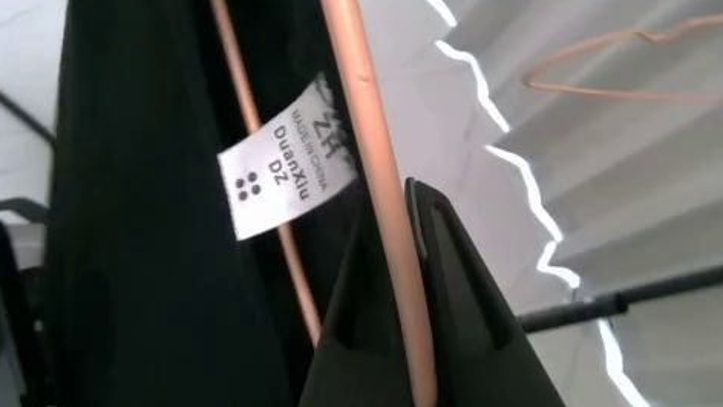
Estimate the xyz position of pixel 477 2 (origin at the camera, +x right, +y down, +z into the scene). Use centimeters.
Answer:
(36.7, -64.1, 158.2)

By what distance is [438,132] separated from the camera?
1560mm

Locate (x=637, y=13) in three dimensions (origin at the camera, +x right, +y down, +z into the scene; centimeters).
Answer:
(66.6, -46.0, 119.5)

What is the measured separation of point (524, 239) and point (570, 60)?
1.755 ft

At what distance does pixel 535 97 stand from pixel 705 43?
492 mm

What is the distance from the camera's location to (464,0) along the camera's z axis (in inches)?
64.15

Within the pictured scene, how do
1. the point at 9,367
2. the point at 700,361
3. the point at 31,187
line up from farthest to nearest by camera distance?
1. the point at 700,361
2. the point at 31,187
3. the point at 9,367

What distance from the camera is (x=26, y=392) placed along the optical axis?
0.317 metres

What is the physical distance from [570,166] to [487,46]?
482mm

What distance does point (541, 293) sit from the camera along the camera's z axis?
4.844 feet

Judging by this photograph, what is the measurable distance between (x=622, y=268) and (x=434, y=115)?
0.704 meters

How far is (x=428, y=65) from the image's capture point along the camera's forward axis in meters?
1.647

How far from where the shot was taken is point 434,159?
4.968 ft

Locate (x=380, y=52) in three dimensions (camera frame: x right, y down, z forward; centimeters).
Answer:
(6.0, -48.0, 158.3)

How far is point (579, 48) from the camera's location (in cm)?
134.1

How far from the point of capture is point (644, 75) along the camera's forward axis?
1219 mm

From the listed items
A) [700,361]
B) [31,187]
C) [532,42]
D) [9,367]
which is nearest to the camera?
[9,367]

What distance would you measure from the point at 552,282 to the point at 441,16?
0.965 m

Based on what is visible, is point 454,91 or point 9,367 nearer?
point 9,367

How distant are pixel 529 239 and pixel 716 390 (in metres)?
0.598

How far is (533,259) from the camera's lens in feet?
4.954

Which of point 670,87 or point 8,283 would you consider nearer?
point 8,283

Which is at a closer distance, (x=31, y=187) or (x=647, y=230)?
(x=31, y=187)
